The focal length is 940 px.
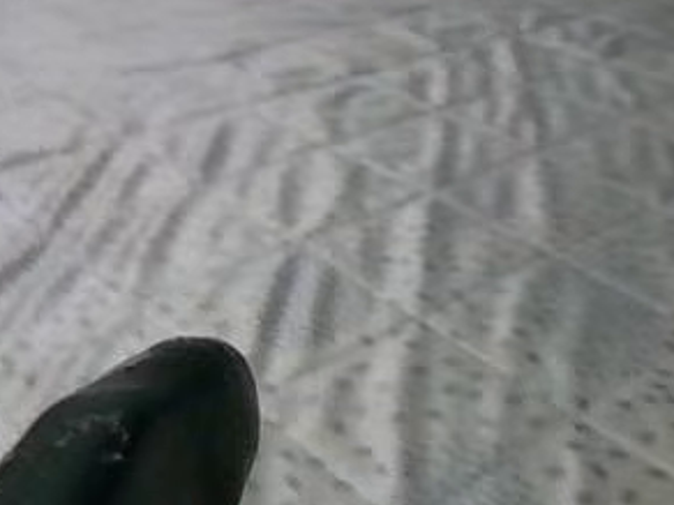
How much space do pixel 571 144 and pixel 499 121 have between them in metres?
0.057

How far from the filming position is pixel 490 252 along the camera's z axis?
50.9cm

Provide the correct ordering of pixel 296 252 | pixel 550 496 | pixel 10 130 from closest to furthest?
pixel 550 496
pixel 296 252
pixel 10 130

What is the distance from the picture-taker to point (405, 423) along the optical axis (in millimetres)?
394

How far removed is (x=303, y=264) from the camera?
1.666ft

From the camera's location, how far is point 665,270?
19.17 inches

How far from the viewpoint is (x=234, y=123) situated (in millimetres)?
662

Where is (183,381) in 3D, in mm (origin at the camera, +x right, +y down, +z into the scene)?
(-14, 12, 87)

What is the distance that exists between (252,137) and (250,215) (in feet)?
0.342

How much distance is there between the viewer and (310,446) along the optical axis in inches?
15.20

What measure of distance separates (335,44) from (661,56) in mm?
266

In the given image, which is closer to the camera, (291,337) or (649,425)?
(649,425)

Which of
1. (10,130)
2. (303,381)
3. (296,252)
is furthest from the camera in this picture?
(10,130)

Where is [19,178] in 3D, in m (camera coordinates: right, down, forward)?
(-0.187, -0.042, 0.606)

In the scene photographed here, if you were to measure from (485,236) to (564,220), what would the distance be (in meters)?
0.051

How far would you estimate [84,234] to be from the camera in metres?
0.544

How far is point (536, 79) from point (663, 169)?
164 mm

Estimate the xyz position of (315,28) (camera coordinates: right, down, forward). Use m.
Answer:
(-0.016, -0.187, 0.826)

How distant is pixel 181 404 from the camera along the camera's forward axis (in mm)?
83

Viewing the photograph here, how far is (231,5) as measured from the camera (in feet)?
2.896

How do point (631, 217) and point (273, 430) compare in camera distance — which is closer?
point (273, 430)

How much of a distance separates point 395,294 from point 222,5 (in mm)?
486
